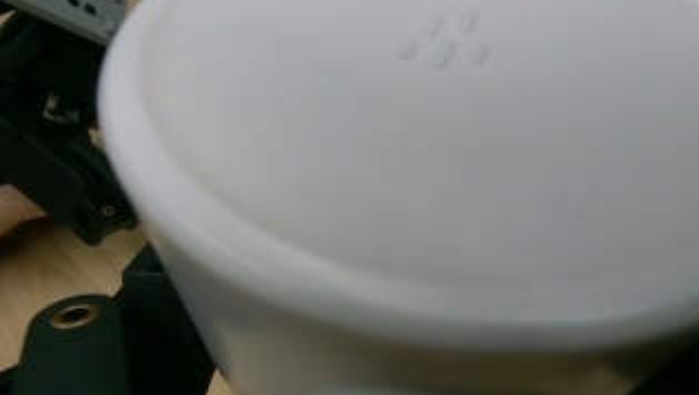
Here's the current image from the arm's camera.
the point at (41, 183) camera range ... 19.4 centimeters.
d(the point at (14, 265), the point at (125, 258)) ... 5.5 centimeters.
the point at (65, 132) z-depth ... 20.2 centimeters.
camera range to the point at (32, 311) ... 22.3 centimeters.
